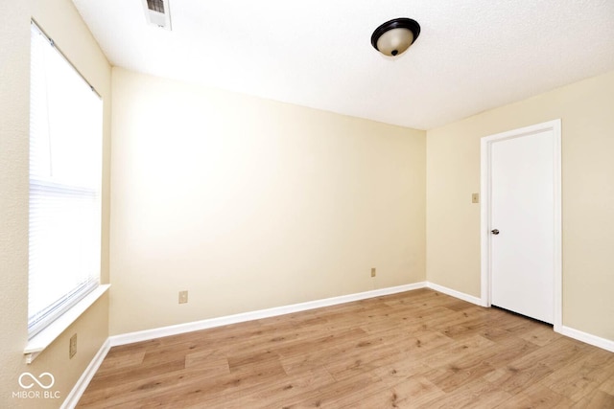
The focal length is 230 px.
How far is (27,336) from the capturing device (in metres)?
1.11

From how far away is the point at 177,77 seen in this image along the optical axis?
7.56 ft

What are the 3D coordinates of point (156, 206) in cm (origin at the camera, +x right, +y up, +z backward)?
(-147, -2, -227)

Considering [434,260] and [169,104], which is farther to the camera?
[434,260]

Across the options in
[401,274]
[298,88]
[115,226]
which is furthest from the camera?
[401,274]

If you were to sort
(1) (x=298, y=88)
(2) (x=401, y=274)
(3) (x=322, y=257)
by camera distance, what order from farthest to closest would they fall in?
(2) (x=401, y=274) > (3) (x=322, y=257) > (1) (x=298, y=88)

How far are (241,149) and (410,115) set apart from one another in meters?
2.36

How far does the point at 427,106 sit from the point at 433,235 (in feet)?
6.56

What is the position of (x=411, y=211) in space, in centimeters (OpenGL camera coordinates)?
(168, -11, -373)

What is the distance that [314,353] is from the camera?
81.1 inches

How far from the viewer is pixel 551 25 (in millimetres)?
1596

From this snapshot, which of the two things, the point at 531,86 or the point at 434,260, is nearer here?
the point at 531,86

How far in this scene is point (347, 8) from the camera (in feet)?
4.88

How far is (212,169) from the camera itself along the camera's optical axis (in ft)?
8.15

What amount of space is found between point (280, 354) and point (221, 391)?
0.56 m

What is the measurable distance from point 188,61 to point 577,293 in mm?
4351

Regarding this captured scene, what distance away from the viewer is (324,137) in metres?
3.09

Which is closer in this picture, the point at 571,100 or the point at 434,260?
the point at 571,100

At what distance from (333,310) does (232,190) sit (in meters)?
1.94

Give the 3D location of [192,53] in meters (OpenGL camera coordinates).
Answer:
(-0.97, 1.28, -1.96)

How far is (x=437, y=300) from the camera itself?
3.27 metres

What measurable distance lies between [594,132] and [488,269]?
5.91 ft

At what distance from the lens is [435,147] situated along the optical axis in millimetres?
3760
